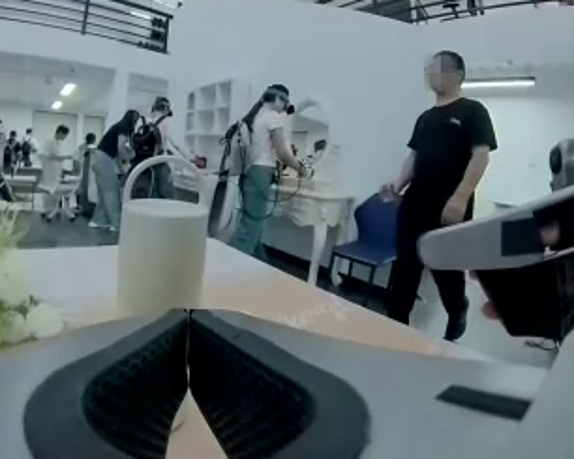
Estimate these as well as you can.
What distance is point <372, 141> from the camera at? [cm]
around 227.7 centimeters
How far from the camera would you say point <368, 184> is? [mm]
around 2347 millimeters
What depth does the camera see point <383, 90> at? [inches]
around 84.7 inches
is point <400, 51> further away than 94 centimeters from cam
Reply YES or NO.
YES
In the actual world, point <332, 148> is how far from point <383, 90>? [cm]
around 63.2 centimeters
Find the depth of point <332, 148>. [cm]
around 247.9 centimeters
